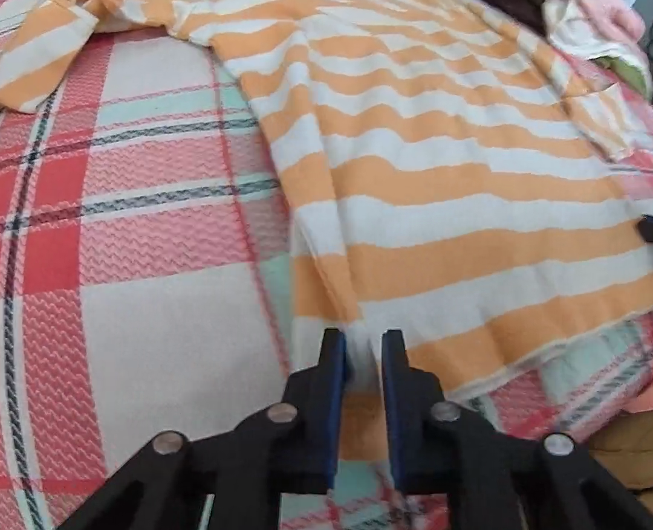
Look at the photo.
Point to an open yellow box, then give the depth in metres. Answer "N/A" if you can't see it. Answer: N/A
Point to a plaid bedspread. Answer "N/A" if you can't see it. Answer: (73,231)
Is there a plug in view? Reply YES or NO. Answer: NO
